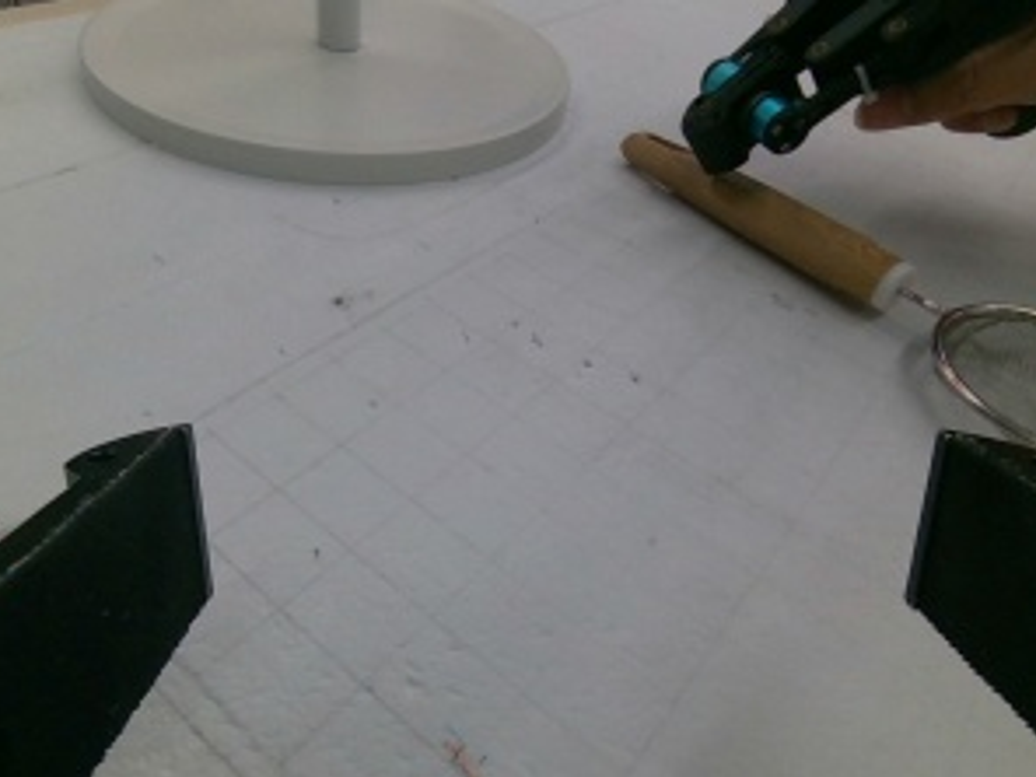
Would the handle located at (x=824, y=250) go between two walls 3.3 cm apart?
yes

